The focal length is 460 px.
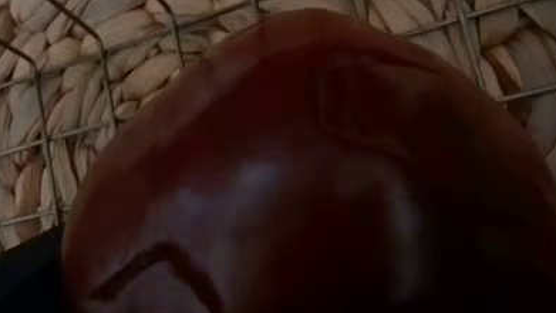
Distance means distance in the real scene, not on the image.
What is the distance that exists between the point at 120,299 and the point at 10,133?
0.14 metres

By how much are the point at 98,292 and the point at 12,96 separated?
0.14m

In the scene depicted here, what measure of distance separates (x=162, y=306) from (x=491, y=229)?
0.04m

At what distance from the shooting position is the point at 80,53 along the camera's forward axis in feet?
0.54

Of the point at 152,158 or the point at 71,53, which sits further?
the point at 71,53

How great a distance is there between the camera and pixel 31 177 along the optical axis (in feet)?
0.55

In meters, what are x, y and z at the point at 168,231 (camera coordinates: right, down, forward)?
(-0.015, 0.010, 0.061)

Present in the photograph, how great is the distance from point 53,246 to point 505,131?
7.5 cm

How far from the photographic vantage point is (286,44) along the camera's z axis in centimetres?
6.8

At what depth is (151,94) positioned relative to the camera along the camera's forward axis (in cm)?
15.7

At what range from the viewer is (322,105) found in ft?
0.20

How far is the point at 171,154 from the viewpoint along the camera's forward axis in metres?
0.06

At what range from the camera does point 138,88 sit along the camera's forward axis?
0.518ft

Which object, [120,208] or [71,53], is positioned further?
[71,53]

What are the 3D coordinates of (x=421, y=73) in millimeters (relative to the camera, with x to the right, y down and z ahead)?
(21, -12, 67)

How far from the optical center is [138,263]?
0.203 ft

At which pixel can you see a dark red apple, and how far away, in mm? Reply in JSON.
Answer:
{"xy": [330, 212], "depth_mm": 58}
